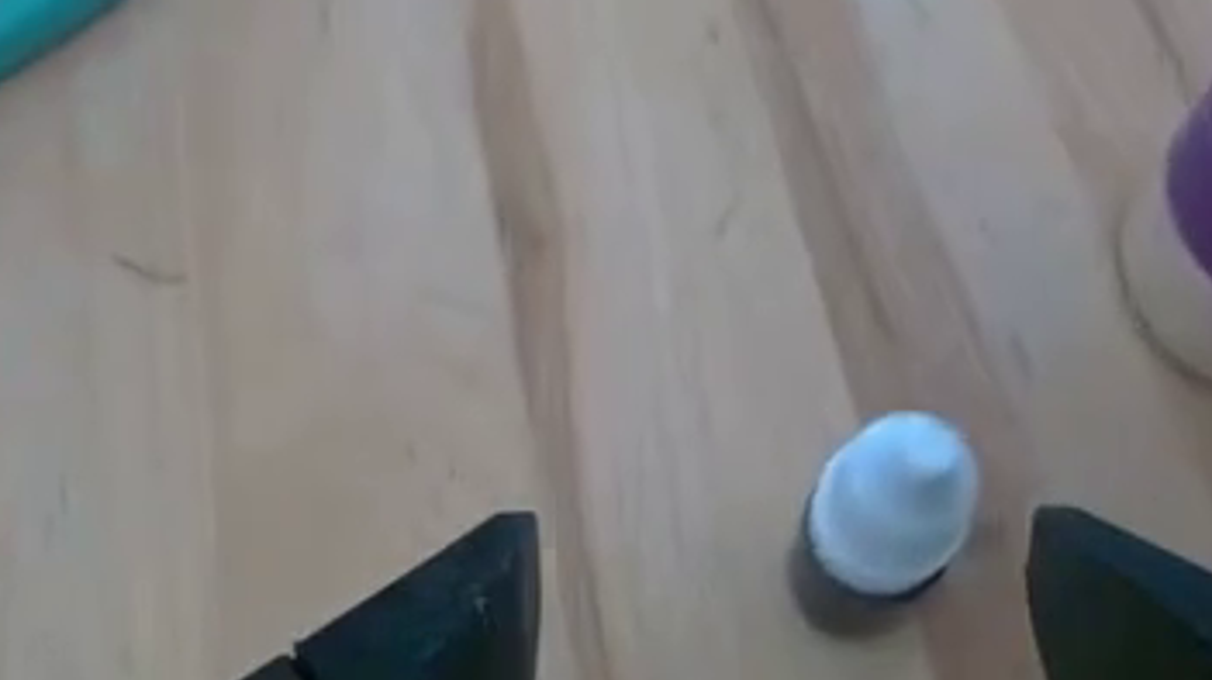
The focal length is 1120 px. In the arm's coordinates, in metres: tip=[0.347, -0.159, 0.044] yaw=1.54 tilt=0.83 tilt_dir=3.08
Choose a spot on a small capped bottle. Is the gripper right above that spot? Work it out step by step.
Small capped bottle: pixel (892, 512)
Spot straight below the gripper: (742, 653)
Error right in the picture ≈ 0.013 m
Error up in the picture ≈ 0.005 m
Picture right, in the arm's axes = (cos(yaw), sin(yaw)) = (cos(1.54), sin(1.54)) = (0.031, 1.000)
Picture up, in the arm's axes = (-sin(yaw), cos(yaw)) = (-1.000, 0.031)
Move = error right · picture right + error up · picture up = 0.013 · (0.031, 1.000) + 0.005 · (-1.000, 0.031) = (-0.005, 0.013) m
Goal = tip + move = (0.347, -0.159) + (-0.005, 0.013) = (0.342, -0.146) m
Distance to move = √((-0.005)² + 0.013²) = 0.014 m
Lined up (within 0.02 m)? 0.014 < 0.02, so yes
